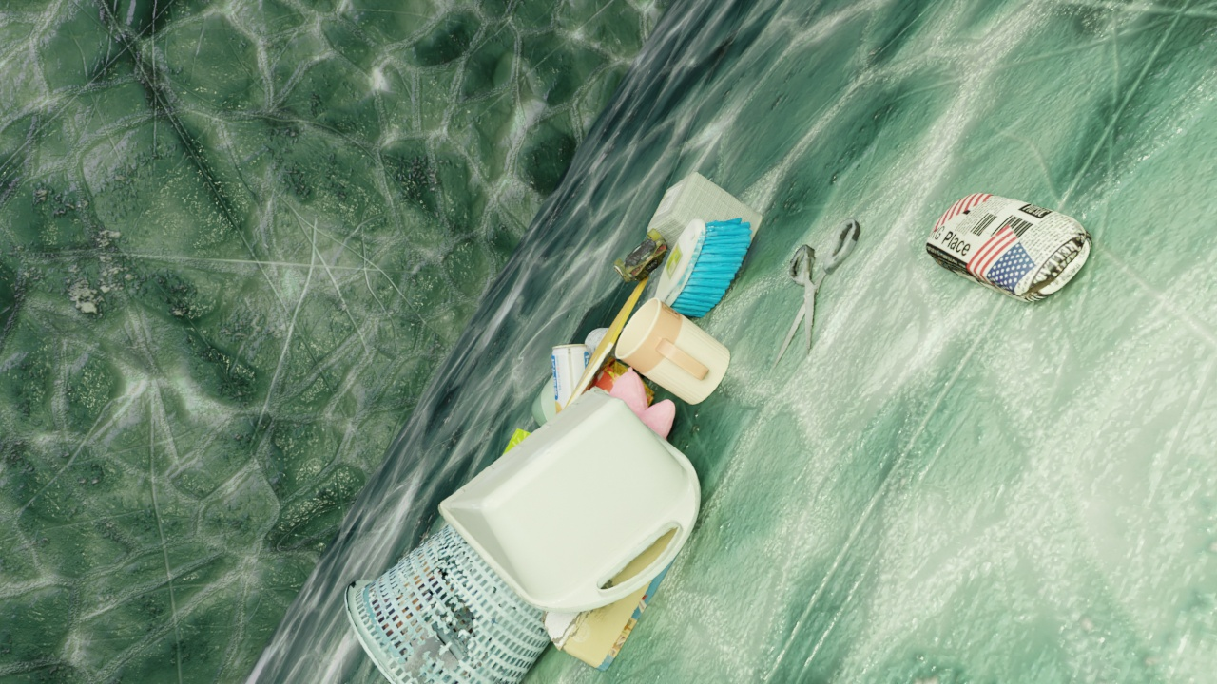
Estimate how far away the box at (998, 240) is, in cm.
64.2
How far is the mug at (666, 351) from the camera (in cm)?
98.1
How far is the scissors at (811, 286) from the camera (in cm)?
89.9
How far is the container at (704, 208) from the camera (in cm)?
116.3
